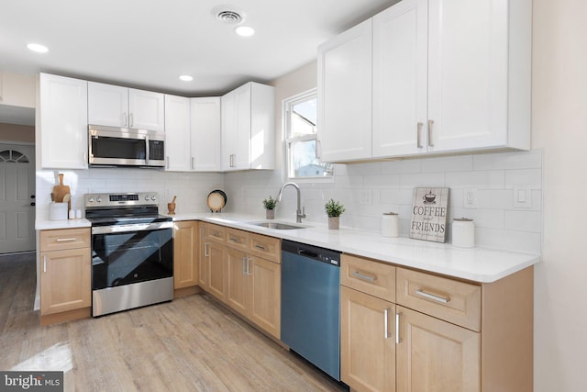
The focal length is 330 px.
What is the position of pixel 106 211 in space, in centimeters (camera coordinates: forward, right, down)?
(370, -208, 17)

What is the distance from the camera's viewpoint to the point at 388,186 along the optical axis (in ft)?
7.95

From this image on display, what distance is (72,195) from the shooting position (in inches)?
141

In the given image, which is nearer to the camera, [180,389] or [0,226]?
[180,389]

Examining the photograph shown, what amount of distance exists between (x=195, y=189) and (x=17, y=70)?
217 centimetres

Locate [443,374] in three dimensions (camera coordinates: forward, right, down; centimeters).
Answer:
(144, 65, 77)

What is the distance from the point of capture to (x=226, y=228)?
3.15 m

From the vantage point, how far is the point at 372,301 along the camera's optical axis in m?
1.74

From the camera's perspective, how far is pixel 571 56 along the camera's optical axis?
1545 mm

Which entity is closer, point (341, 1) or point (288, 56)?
point (341, 1)

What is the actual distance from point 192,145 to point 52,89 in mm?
1428

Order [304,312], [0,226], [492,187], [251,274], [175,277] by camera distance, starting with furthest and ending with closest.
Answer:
[0,226] > [175,277] > [251,274] > [304,312] > [492,187]

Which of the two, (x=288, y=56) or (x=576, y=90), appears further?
(x=288, y=56)

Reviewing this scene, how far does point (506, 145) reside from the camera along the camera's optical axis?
5.02 feet

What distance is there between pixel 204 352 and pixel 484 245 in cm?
204

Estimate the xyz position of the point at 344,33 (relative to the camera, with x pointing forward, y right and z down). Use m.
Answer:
(2.28, 0.35, -1.11)

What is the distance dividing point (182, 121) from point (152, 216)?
117 cm

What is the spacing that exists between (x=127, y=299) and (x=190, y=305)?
0.60m

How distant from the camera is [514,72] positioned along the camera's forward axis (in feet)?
5.06

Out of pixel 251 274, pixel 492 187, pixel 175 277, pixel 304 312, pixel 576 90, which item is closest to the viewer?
pixel 576 90

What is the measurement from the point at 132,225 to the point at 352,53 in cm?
257

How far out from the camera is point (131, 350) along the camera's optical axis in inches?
98.8

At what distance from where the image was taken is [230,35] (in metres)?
2.60
